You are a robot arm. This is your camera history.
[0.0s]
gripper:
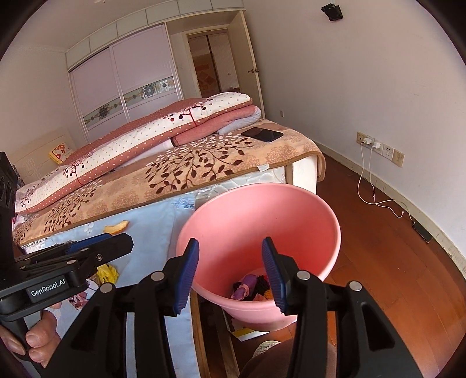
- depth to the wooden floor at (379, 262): 56cm.
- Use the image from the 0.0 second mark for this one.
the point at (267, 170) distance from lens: 54cm.
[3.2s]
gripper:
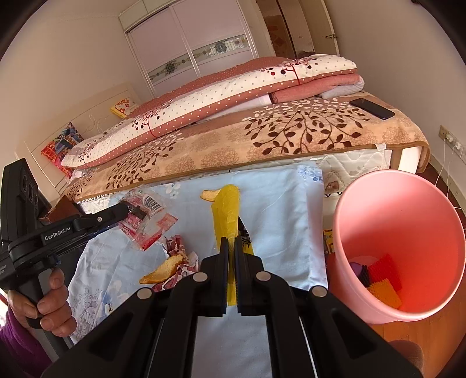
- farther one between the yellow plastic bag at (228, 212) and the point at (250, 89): The point at (250, 89).
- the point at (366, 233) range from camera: 27cm.
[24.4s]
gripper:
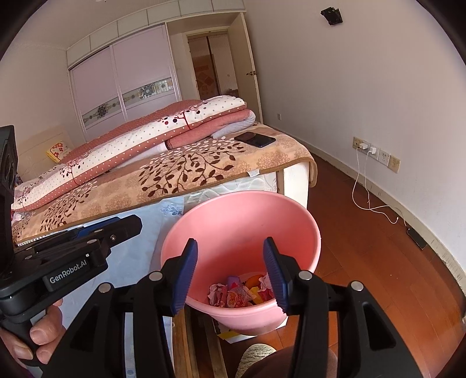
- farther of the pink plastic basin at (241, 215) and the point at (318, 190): The point at (318, 190).
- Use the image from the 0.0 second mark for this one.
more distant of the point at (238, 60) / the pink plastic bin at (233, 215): The point at (238, 60).
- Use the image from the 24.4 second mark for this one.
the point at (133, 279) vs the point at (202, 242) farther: The point at (202, 242).
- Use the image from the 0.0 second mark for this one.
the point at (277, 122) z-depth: 228cm.
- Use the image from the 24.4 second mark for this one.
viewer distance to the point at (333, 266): 65cm.
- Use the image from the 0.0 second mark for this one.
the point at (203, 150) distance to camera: 57cm.
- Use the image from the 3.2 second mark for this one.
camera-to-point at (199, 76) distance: 217cm.
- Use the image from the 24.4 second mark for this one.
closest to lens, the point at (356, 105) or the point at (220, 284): The point at (220, 284).
